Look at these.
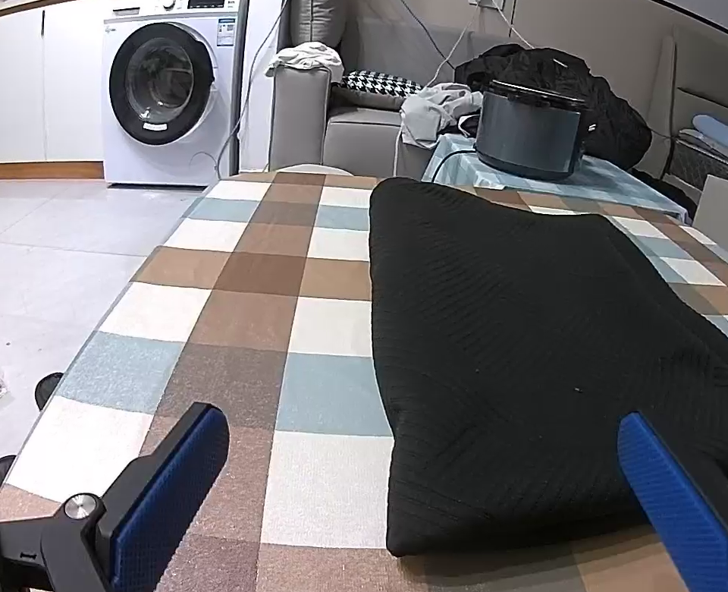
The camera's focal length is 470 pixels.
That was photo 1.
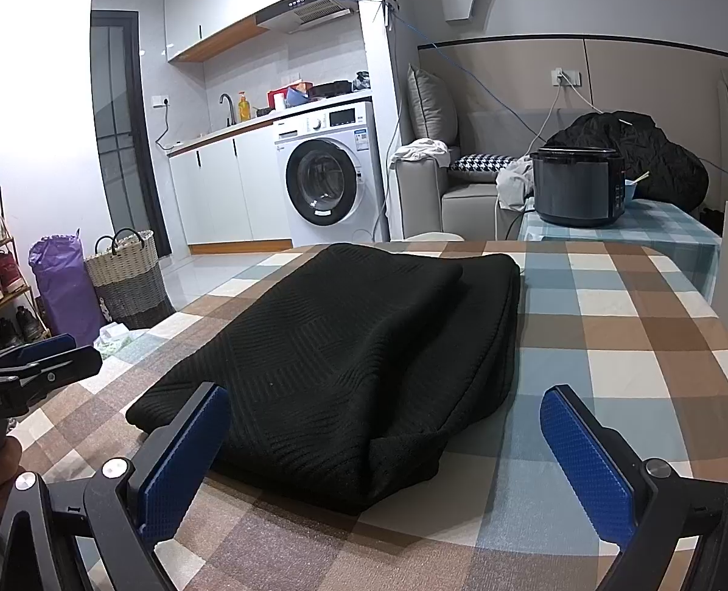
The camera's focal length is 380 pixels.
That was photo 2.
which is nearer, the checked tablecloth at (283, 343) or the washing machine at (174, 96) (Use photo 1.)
The checked tablecloth
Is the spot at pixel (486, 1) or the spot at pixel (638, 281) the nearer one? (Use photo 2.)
The spot at pixel (638, 281)
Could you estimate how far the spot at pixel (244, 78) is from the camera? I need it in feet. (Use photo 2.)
9 feet
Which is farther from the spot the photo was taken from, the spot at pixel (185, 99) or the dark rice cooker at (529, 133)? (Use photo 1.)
The spot at pixel (185, 99)
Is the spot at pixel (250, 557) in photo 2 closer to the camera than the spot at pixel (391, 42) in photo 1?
Yes
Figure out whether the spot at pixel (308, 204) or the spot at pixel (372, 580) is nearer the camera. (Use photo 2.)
The spot at pixel (372, 580)
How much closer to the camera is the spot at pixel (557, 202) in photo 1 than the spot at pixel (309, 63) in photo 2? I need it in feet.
6 feet
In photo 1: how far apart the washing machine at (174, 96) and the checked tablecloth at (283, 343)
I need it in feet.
6 feet
